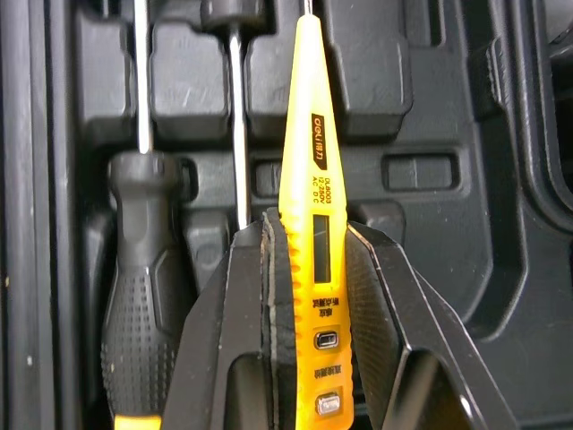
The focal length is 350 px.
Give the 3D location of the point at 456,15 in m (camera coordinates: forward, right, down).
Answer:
(0.124, 0.060, -0.071)

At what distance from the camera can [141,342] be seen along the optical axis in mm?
92

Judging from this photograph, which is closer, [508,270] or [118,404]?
[118,404]

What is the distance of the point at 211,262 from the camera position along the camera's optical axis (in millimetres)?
105

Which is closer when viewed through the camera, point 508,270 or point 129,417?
point 129,417

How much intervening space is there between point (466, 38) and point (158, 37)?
10.4cm

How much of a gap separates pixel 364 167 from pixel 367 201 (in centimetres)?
1.2

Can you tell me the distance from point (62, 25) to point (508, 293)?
161mm

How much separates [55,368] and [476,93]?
152mm

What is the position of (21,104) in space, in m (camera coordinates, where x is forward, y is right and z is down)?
(0.093, -0.071, -0.029)

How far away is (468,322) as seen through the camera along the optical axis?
4.70 inches

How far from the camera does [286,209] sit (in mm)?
92

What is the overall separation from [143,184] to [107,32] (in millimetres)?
48

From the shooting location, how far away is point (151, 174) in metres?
0.101

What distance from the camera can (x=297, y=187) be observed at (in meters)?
0.091

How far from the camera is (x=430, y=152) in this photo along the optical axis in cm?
12.4

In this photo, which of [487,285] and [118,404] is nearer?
[118,404]

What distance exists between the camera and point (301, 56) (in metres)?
0.104

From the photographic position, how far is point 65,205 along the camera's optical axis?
93mm

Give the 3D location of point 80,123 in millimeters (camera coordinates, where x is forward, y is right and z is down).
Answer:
(101, -60, -26)
